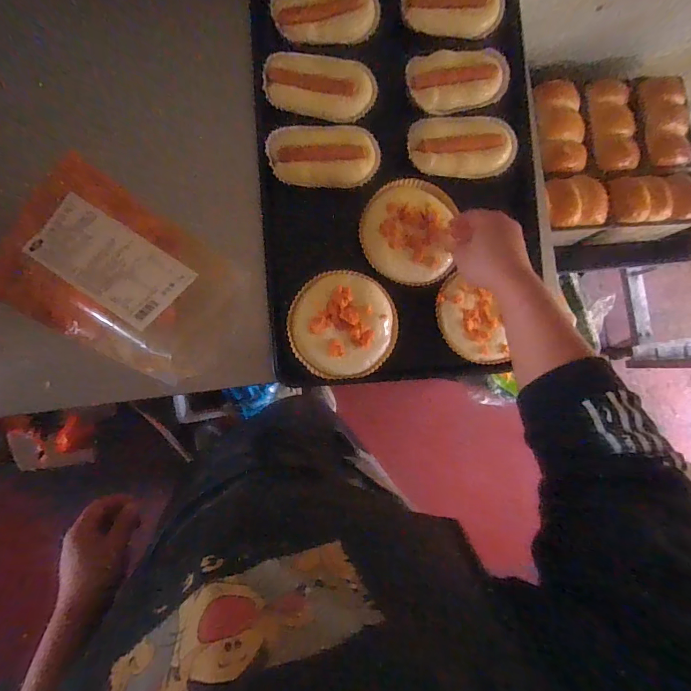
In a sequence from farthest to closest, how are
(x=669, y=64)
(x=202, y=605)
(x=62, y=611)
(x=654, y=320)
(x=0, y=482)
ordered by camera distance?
(x=654, y=320), (x=0, y=482), (x=669, y=64), (x=62, y=611), (x=202, y=605)

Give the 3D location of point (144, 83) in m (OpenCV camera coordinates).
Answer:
(-0.300, -0.391, 0.600)

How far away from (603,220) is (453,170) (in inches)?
17.68

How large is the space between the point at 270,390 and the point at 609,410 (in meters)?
1.053

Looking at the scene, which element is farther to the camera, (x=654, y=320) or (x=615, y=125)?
(x=654, y=320)

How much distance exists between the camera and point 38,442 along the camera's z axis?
2.991 feet

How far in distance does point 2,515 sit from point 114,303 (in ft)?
4.027

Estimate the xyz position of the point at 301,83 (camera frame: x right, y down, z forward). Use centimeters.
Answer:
(-6.3, -36.7, 57.6)

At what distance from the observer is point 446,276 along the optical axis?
0.602 m

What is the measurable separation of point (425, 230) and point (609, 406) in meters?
0.339

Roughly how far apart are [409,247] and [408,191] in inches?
3.22

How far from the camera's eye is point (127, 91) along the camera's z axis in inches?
23.35

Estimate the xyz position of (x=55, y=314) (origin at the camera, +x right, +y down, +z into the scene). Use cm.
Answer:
(-36.1, -3.8, 49.1)

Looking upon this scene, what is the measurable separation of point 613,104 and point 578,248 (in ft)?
0.995

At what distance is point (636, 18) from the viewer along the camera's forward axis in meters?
0.898

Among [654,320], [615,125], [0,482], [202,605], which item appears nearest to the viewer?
[202,605]

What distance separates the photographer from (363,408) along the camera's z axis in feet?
2.809

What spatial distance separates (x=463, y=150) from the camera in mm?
611

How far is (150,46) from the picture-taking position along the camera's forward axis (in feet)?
2.006

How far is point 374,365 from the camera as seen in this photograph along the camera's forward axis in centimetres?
58.1

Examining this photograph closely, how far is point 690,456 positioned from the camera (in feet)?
5.549

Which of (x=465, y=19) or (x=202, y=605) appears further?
(x=465, y=19)

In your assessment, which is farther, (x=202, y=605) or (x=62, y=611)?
(x=62, y=611)
